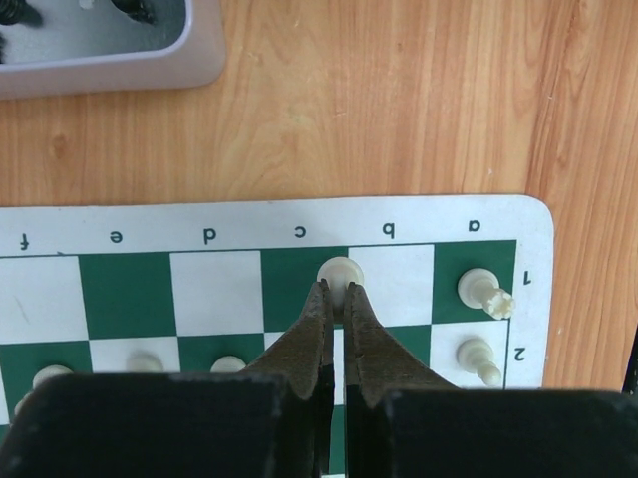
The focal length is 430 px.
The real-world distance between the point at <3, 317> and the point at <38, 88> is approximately 0.10 m.
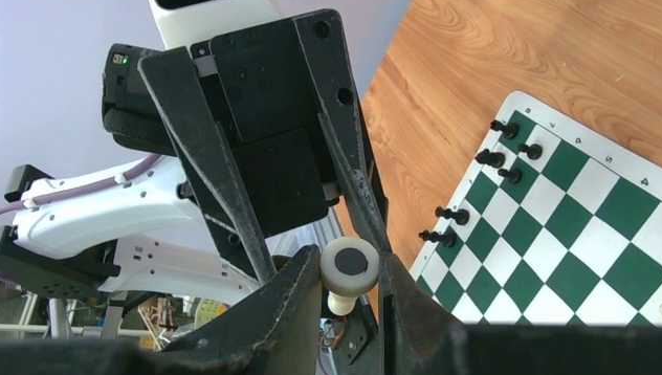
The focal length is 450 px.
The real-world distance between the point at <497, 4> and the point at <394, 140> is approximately 0.23 m.
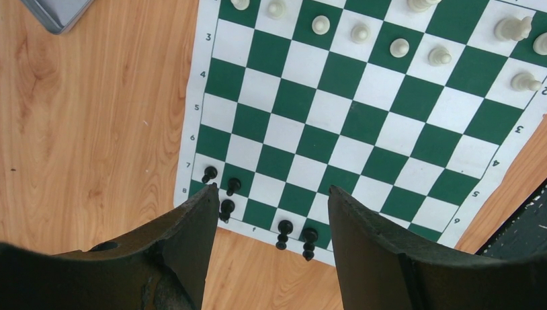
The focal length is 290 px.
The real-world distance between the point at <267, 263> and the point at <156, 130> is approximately 0.22 m.
